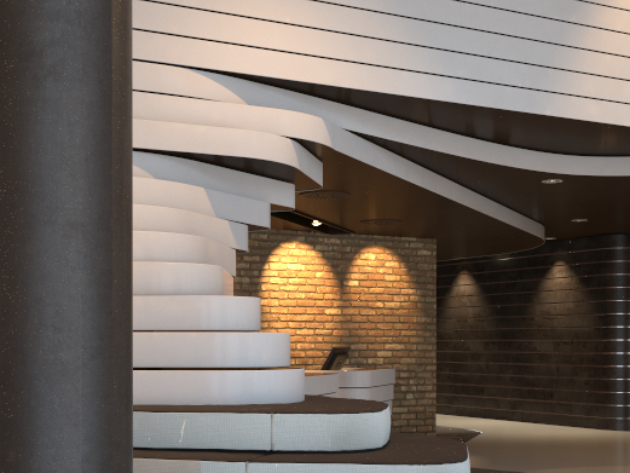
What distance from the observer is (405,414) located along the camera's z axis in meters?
13.3

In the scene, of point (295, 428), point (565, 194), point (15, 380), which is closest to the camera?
point (15, 380)

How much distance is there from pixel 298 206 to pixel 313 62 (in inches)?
137

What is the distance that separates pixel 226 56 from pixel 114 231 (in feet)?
14.2

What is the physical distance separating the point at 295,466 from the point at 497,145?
545 centimetres

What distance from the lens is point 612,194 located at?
11.0 metres

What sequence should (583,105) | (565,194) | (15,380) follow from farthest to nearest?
(565,194) → (583,105) → (15,380)

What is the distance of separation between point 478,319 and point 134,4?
1157cm

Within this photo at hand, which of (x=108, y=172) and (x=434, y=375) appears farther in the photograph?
(x=434, y=375)

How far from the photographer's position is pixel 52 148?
8.15 feet

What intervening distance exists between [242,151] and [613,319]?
370 inches

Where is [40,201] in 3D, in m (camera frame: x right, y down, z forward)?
(-0.63, -0.08, 2.47)

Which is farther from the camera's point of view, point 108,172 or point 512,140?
point 512,140

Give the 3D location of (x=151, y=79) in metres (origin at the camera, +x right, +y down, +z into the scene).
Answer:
(-0.98, -0.93, 6.49)

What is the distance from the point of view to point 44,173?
2.48 m

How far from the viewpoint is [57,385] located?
7.98 ft

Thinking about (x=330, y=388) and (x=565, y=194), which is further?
(x=565, y=194)

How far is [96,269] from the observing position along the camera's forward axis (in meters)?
2.50

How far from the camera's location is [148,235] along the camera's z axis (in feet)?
18.6

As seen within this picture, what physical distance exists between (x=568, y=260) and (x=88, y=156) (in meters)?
13.6

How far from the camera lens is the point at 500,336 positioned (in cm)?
1662

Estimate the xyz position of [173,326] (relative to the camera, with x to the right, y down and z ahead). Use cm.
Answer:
(-69, 44, 519)

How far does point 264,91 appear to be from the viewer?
703cm
